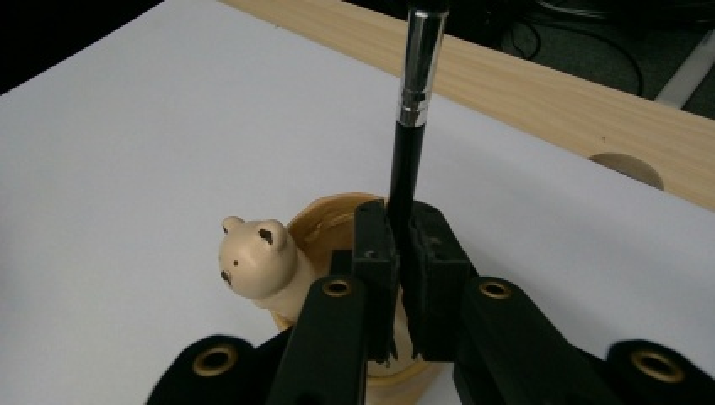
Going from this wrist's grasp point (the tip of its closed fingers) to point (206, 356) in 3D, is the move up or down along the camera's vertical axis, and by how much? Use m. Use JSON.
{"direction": "down", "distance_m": 0.016}

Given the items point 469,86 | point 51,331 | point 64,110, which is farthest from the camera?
point 64,110

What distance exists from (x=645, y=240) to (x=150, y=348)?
0.281 meters

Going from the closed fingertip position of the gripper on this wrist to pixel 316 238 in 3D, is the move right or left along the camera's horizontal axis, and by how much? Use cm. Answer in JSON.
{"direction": "left", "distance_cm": 2.6}

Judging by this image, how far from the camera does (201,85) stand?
352 millimetres

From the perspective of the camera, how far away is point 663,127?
0.256 meters

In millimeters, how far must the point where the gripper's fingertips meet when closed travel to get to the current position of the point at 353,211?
47

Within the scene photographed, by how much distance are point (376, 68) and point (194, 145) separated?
169 mm

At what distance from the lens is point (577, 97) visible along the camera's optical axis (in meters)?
0.287

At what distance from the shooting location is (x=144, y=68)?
15.32 inches

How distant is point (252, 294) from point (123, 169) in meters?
0.250

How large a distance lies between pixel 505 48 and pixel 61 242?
1.432 meters

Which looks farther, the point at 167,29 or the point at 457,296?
the point at 167,29

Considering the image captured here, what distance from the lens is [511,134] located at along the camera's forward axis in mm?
252

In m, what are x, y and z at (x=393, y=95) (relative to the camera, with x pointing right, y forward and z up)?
(0.031, 0.296, 0.088)

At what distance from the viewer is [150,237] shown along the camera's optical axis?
0.257 metres

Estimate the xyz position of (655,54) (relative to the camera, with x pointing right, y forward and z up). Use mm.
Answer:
(961, 1167, 478)

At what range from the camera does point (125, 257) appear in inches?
9.90

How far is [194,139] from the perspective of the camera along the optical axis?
0.309 m

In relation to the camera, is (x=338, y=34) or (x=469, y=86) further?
(x=338, y=34)

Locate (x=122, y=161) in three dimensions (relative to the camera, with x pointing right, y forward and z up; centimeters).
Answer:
(-19.9, 31.0, 3.6)

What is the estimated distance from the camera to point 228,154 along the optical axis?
29.0cm

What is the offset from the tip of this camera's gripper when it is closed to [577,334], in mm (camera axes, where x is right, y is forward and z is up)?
(98, 63, -55)

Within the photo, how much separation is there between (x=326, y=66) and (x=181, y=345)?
0.252 meters

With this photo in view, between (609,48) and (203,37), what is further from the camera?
(609,48)

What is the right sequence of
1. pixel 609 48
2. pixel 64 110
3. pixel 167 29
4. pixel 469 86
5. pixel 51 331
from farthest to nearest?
pixel 609 48 > pixel 167 29 > pixel 64 110 > pixel 469 86 > pixel 51 331

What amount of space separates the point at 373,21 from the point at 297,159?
0.222 meters
